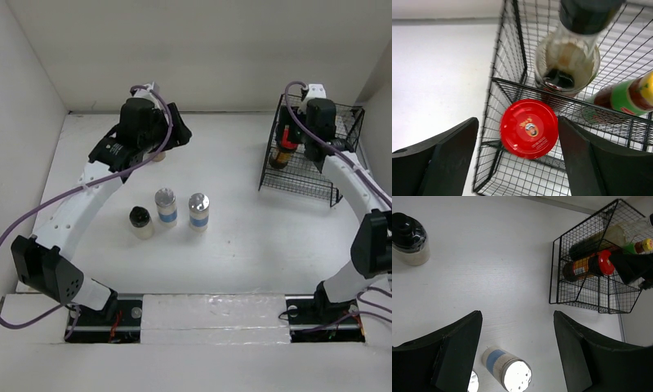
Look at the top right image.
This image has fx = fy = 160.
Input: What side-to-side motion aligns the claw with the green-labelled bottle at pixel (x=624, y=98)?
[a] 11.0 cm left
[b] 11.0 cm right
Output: [b]
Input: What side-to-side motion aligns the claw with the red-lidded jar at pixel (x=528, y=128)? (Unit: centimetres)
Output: 1.1 cm right
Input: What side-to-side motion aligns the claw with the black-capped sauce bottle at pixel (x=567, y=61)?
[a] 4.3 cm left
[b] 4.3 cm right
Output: [b]
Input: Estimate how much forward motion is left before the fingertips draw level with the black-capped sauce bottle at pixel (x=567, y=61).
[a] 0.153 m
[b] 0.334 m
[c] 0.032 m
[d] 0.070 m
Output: [c]
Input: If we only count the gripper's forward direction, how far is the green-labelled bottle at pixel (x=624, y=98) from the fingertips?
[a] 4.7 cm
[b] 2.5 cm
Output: [b]
